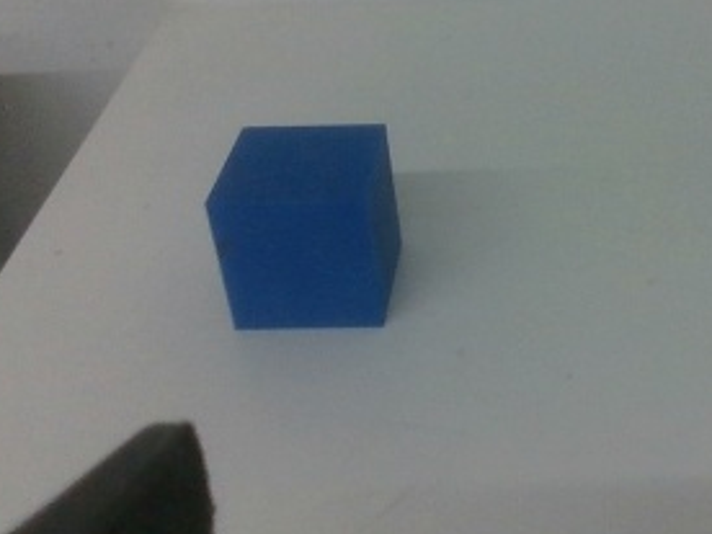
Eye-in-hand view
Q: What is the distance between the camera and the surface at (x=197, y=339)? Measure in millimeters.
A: About 408 mm from the camera.
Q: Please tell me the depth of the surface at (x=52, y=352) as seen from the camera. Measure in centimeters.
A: I'd estimate 41 cm.
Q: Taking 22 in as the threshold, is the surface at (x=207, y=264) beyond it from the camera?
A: No.
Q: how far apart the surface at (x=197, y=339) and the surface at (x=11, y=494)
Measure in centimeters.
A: Around 8 cm.
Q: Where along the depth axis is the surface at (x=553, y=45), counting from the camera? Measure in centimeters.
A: 57 cm.
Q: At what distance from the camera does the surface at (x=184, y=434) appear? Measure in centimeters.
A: It's about 12 cm away.
